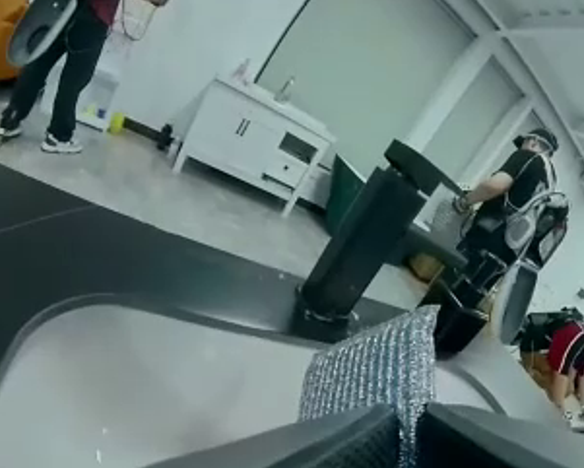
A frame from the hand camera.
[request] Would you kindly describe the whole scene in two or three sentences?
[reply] A gripper holds a shiny silver, textured pad above a white basin set in a dark counter, next to a black faucet. Behind it is a bright room with a white cabinet against the wall. A few people are in the background, and one of them wears a black cap and carries equipment on their back.
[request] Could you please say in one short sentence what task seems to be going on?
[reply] The gripper seems to be holding a scrubbing pad over a sink, perhaps to clean it.
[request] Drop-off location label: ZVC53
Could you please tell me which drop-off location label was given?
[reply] The drop-off location label is ZVC53.
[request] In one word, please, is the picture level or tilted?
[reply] Tilted
[request] How far away does the scrubber near x=375, y=393 sit from the point where this was shot in metres?
[reply] Approximately 0.11 m.
